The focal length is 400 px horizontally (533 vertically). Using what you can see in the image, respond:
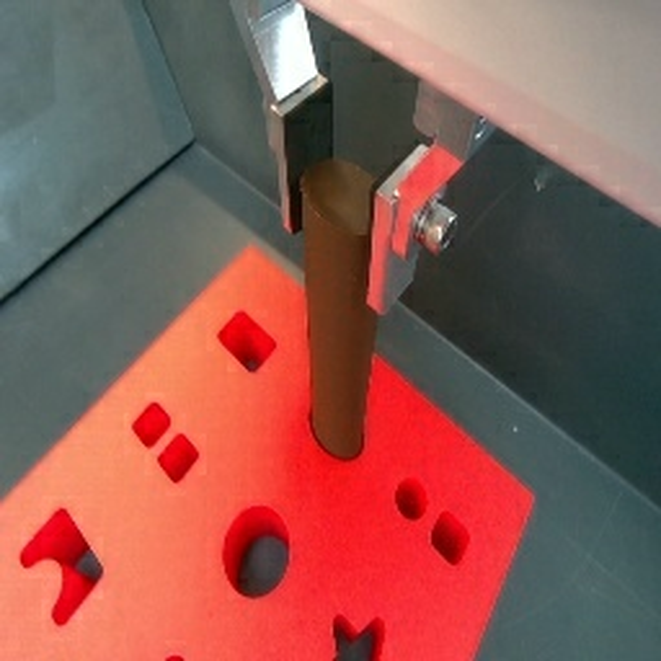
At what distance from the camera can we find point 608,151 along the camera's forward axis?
5.9 centimetres

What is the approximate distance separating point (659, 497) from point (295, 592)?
0.255 meters

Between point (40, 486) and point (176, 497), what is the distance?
77mm

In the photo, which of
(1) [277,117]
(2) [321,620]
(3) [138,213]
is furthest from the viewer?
(3) [138,213]

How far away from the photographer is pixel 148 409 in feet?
0.808

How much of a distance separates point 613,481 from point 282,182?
11.33 inches

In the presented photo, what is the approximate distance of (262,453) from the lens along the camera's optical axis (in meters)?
0.235

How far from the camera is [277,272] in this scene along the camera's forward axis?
0.293 meters

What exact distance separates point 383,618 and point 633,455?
0.664 feet

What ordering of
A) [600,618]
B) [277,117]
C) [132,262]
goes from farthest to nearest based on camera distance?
[132,262] > [600,618] > [277,117]

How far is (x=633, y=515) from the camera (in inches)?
10.77

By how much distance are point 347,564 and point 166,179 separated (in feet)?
1.085

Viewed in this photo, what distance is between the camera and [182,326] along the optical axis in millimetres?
271

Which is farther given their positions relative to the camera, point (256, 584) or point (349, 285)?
point (256, 584)

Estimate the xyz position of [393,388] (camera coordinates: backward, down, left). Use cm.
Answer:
(-25.6, 2.8, -4.5)

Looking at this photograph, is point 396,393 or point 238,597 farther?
point 396,393

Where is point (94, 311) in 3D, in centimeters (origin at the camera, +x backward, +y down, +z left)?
(-33.3, -1.2, 19.0)

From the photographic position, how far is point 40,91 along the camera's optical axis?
35.2cm

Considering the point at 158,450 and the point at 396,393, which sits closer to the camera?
the point at 158,450

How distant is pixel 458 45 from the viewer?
68 millimetres

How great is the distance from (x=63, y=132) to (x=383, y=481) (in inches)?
14.13

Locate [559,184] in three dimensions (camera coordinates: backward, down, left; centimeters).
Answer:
(-24.5, -6.7, -14.5)

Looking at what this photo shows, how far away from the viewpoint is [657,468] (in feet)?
0.879
